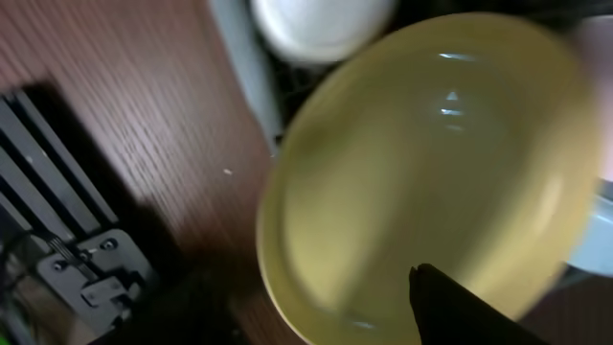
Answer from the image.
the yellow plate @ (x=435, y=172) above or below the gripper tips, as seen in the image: above
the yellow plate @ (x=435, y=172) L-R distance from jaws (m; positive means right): +0.074
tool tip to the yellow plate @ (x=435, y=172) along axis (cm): 9.2
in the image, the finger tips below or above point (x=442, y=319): above
